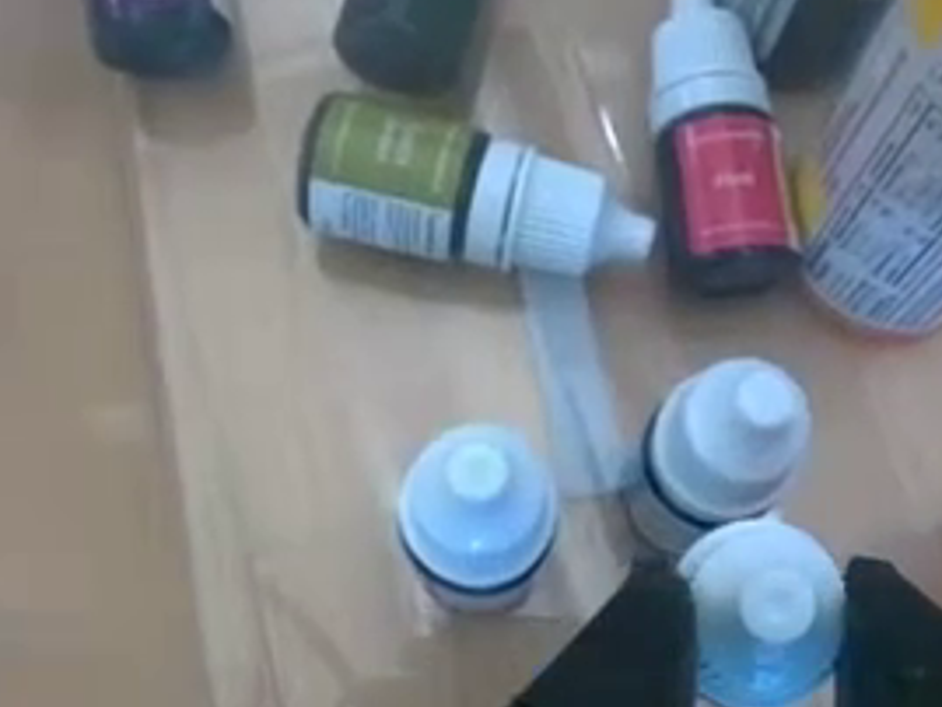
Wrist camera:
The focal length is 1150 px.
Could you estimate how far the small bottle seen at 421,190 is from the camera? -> ~15.6 cm
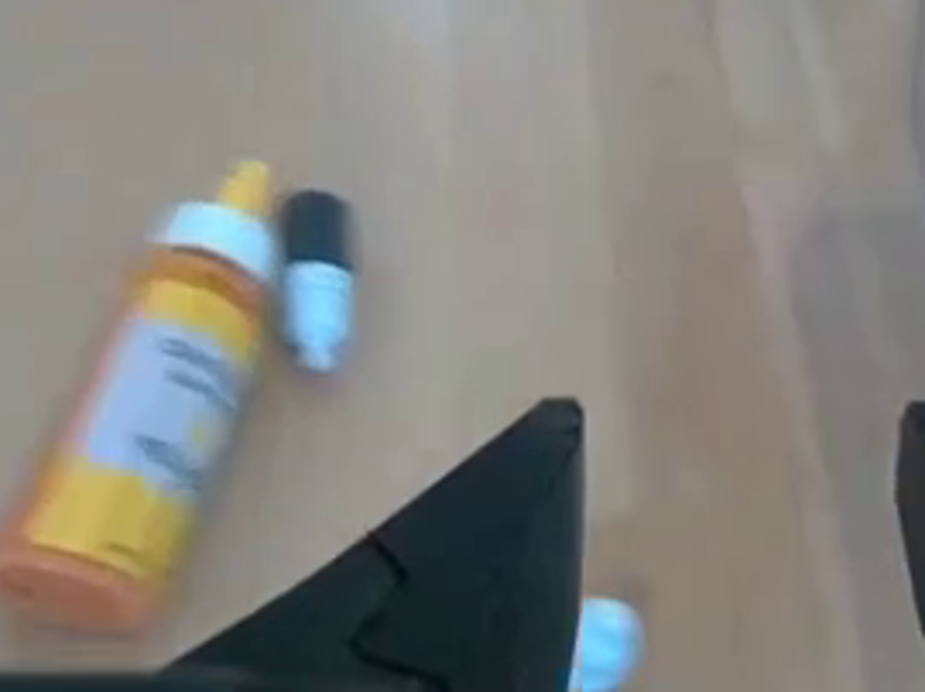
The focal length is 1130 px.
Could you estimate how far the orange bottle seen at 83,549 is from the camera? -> ~20.9 cm
